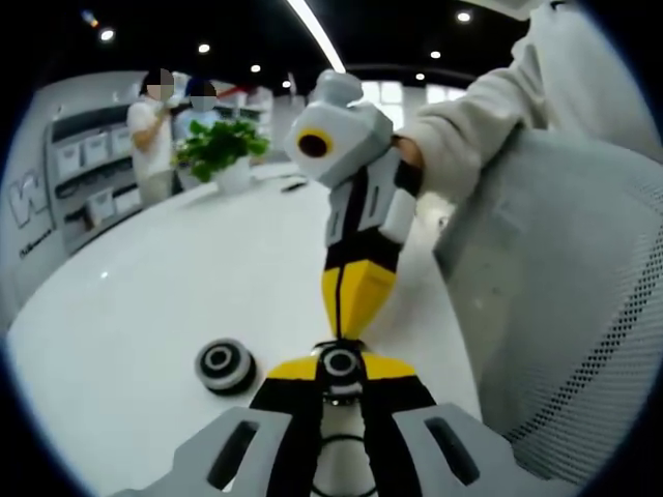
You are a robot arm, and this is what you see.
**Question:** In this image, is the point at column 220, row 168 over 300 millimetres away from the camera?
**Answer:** yes

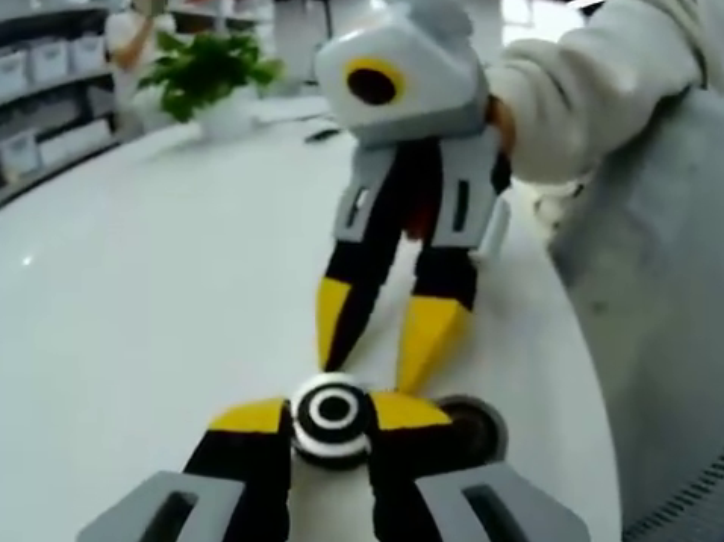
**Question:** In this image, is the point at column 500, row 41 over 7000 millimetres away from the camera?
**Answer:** no

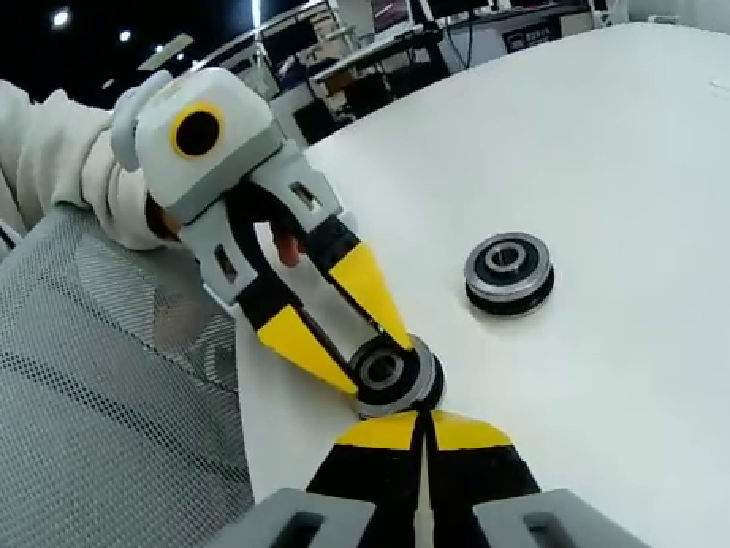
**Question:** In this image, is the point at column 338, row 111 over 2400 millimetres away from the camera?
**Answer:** yes

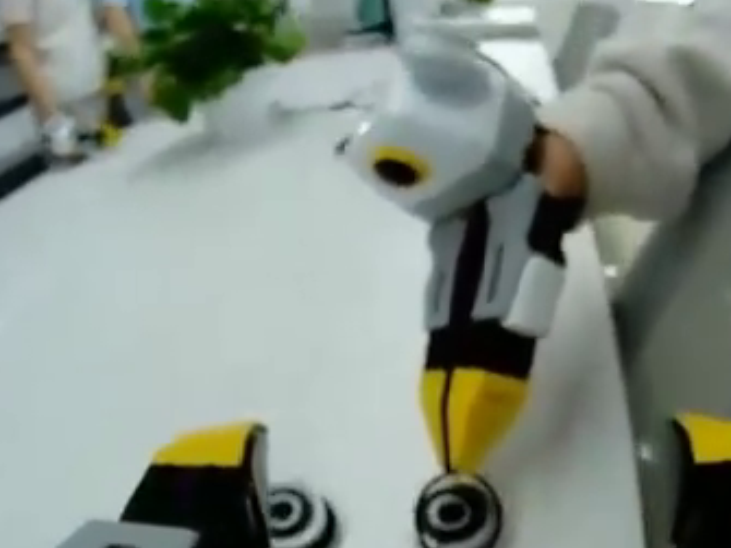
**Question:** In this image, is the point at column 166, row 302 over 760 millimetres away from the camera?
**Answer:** no

